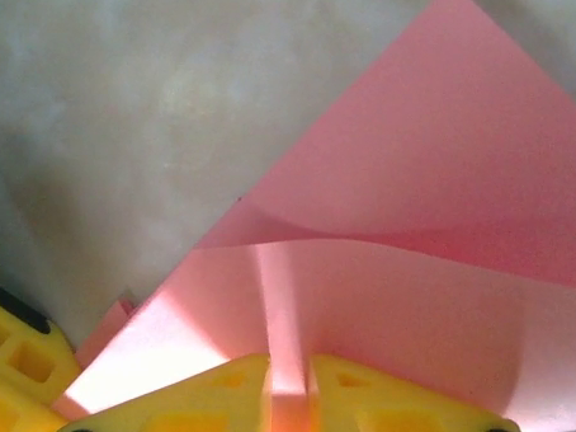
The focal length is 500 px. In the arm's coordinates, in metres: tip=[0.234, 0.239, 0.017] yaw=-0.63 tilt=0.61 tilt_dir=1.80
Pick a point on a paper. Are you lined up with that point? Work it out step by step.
Paper: at (457, 210)
Where the gripper would land if lowered vertically: (294, 379)
Gap right in the picture ≈ 0.029 m
Gap up in the picture ≈ 0.033 m
Picture right, in the arm's axes = (cos(yaw), sin(yaw)) = (cos(-0.63), sin(-0.63)) = (0.808, -0.589)
Picture up, in the arm's axes = (-sin(yaw), cos(yaw)) = (0.589, 0.808)
Move = gap right · picture right + gap up · picture up = 0.029 · (0.808, -0.589) + 0.033 · (0.589, 0.808) = (0.043, 0.010) m
Target = tip + move = (0.234, 0.239) + (0.043, 0.010) = (0.277, 0.249) m
Distance to move = √(0.043² + 0.010²) = 0.044 m
Lined up (within 0.02 m)? 0.044 ≥ 0.02, so no
